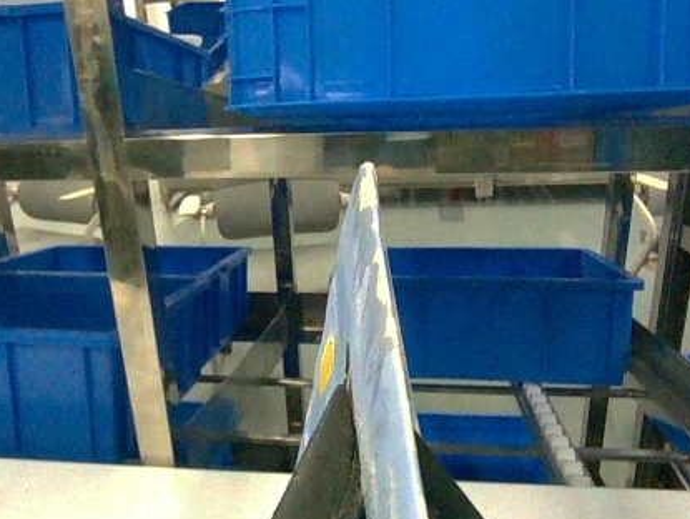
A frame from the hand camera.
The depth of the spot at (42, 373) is 752 mm.
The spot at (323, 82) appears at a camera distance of 542 mm.
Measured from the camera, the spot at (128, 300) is 620 mm away.
